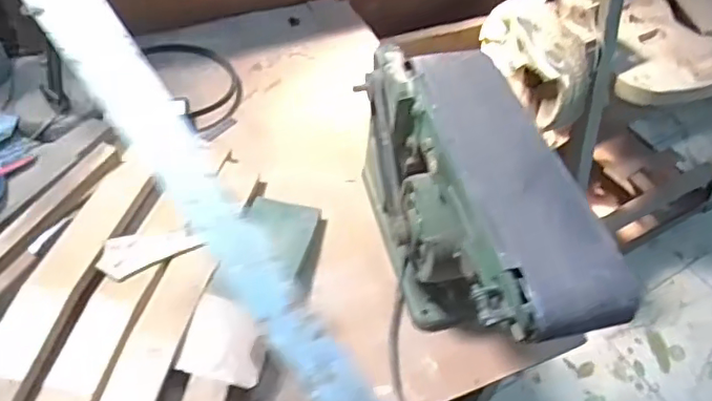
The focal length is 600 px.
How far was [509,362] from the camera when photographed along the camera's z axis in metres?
0.80

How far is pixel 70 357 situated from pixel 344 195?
450 mm

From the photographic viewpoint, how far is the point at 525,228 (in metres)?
0.61

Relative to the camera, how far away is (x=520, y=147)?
658mm

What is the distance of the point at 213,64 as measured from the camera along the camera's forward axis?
3.719 feet

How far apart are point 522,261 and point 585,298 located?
0.07 m

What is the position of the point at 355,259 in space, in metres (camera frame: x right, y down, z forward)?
(-0.001, 0.087, 0.890)

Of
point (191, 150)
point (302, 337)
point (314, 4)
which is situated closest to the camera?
point (302, 337)

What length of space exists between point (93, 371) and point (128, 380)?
0.134ft

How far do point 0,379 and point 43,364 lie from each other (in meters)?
0.04

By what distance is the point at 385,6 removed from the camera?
4.345 feet

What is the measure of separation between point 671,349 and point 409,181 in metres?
1.19

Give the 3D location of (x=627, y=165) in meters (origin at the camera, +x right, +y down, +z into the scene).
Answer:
(0.822, -0.107, 1.826)

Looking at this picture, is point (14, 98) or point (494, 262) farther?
point (14, 98)

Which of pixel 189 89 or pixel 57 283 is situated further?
pixel 189 89

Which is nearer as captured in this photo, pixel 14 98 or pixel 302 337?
pixel 302 337

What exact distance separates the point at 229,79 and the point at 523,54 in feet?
1.75

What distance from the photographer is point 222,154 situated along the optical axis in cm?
98.0

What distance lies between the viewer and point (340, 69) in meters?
1.14

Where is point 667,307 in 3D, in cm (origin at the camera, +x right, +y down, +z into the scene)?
(83.6, 28.6, 161.9)

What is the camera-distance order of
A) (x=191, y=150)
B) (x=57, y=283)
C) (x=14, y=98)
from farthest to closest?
(x=14, y=98)
(x=191, y=150)
(x=57, y=283)

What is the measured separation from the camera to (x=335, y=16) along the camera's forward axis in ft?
4.10

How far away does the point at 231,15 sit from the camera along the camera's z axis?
128.9 cm
